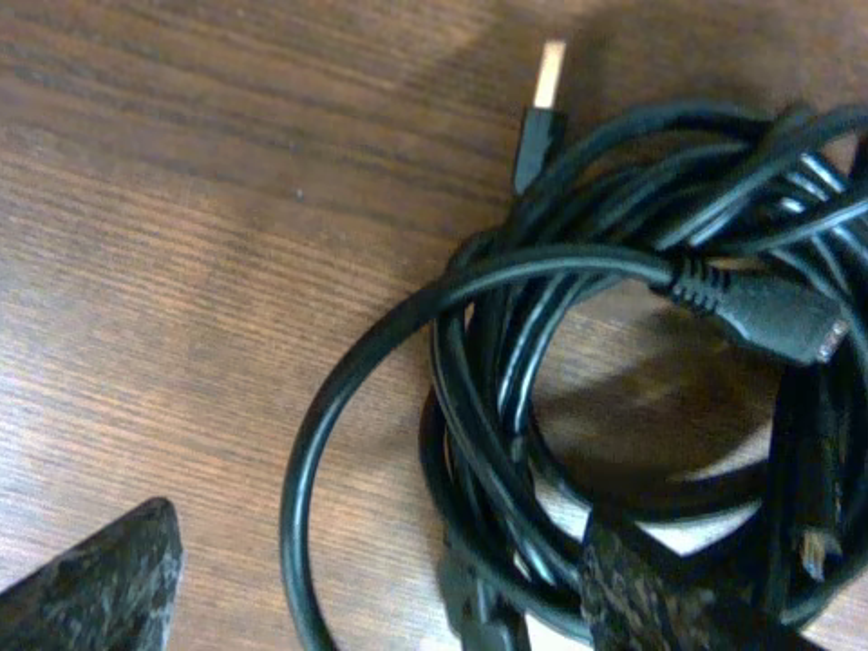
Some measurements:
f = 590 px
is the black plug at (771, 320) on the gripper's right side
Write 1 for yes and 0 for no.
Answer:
1
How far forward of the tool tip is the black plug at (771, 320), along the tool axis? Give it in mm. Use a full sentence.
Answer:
The along-axis distance from the fingertips to the black plug at (771, 320) works out to 33 mm.
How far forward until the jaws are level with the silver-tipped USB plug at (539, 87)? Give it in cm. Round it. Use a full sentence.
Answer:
In the pointing direction, the distance still to close between the jaws and the silver-tipped USB plug at (539, 87) is 8 cm.
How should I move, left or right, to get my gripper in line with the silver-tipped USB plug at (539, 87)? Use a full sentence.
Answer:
Relative to my fingers, the silver-tipped USB plug at (539, 87) is on my right.
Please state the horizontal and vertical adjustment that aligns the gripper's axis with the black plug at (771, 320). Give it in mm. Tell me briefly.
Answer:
Go 75 mm right and 23 mm up.
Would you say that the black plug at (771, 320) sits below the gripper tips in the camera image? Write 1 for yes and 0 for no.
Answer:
0.
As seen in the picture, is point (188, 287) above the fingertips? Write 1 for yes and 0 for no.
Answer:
1.
